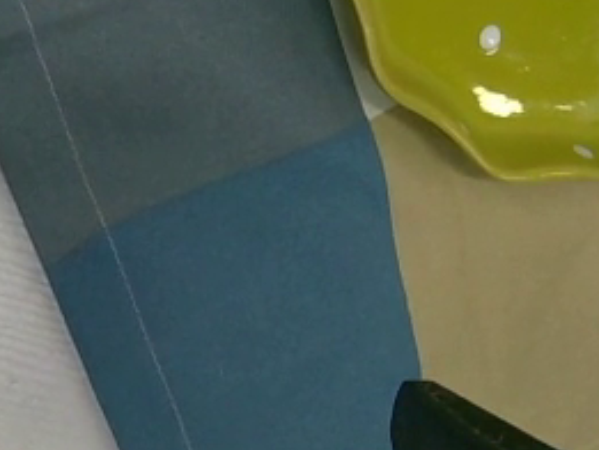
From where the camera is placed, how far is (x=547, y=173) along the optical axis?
0.295m

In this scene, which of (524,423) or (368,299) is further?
(524,423)

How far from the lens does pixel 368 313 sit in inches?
11.95

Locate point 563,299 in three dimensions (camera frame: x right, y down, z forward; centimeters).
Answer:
(9.2, 2.7, 33.4)

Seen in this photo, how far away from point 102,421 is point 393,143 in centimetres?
12.6

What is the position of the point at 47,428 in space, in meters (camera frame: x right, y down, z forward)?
(-0.078, 0.063, 0.267)

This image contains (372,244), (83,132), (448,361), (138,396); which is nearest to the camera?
(83,132)

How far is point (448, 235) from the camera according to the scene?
30.8cm

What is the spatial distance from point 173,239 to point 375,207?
0.067 m

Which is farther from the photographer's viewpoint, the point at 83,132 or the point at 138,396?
the point at 138,396

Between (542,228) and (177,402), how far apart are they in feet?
0.454

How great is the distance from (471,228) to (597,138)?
4.9cm

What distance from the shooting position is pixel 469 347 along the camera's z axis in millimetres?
323

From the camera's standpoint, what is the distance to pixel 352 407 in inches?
12.21

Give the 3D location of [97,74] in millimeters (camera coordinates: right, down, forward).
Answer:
(-56, -42, 247)

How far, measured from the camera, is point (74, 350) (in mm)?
265

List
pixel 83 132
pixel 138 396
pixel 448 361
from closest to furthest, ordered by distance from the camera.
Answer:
1. pixel 83 132
2. pixel 138 396
3. pixel 448 361

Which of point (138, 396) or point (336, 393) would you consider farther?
point (336, 393)

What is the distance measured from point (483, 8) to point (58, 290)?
0.154 metres

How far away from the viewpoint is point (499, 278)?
32.0 centimetres

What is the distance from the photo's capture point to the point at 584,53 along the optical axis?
1.006 feet

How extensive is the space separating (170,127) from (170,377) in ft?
0.259

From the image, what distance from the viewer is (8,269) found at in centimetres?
25.1
